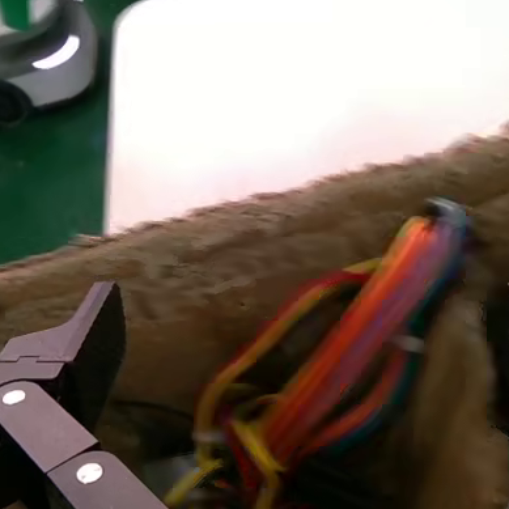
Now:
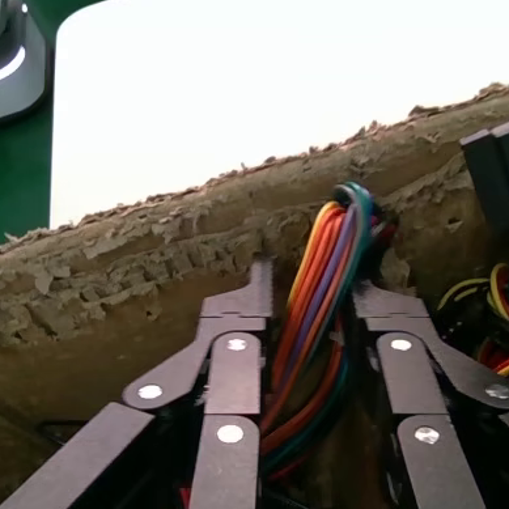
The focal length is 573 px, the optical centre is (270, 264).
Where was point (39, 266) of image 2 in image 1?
[149, 254]
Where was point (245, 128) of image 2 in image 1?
[299, 127]
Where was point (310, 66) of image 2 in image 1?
[366, 68]
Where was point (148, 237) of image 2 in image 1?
[253, 232]
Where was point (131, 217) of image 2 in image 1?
[237, 213]
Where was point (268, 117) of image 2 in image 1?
[323, 117]
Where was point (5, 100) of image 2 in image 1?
[55, 86]
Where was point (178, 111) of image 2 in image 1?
[234, 108]
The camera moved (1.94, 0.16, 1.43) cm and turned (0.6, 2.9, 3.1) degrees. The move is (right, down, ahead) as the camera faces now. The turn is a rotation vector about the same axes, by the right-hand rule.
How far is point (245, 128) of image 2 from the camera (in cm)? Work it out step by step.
In image 1: (299, 127)
Lens distortion: small
Without the rotation = (299, 127) rotated by (-0.6, -2.9, -3.1) degrees = (263, 133)
Parallax in x = 263 - 245 = 18 px
Pixels from centre = 263 - 270 = -7 px
Depth = (focal length * move right - pixels from centre * move ahead) / parallax = (573 * 1.94 - (-7) * 1.43) / 18 = (1111.62 - (-10.01)) / 18 = 1121.63 / 18 = 62.3 cm
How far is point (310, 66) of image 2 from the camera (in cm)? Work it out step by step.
In image 1: (366, 68)
Lens distortion: small
Without the rotation = (366, 68) rotated by (-0.6, -2.9, -3.1) degrees = (326, 72)
Parallax in x = 326 - 310 = 16 px
Pixels from centre = 326 - 270 = 56 px
Depth = (focal length * move right - pixels from centre * move ahead) / parallax = (573 * 1.94 - 56 * 1.43) / 16 = (1111.62 - 80.08) / 16 = 1031.54 / 16 = 64.5 cm
